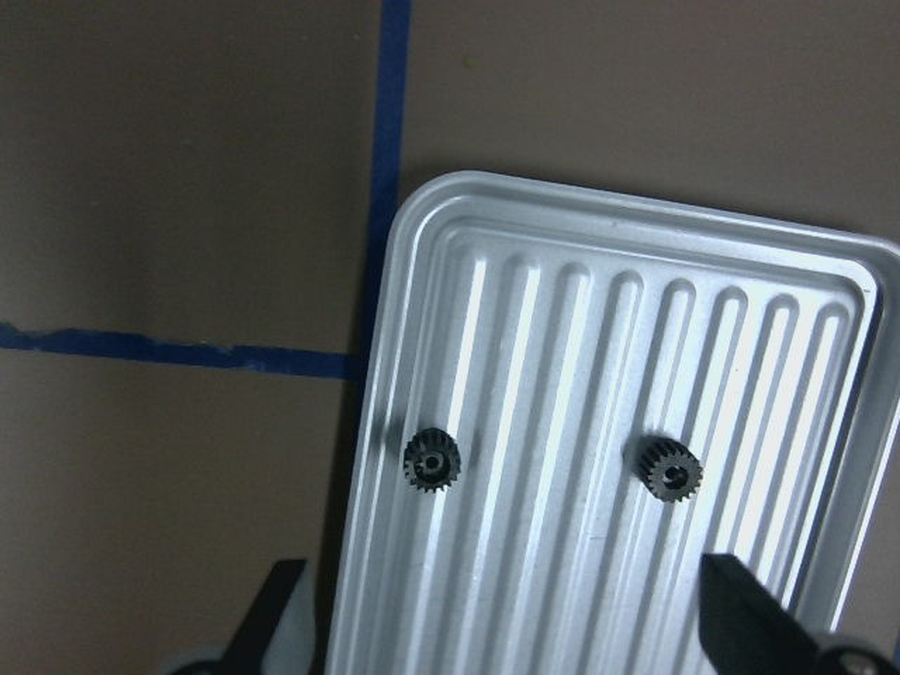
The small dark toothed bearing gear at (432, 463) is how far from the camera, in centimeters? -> 24.1 centimeters
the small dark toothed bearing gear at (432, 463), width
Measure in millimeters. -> 20 millimeters
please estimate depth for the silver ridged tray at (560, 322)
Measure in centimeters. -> 24.3 centimeters
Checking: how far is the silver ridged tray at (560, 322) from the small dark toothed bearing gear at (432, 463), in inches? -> 2.8 inches
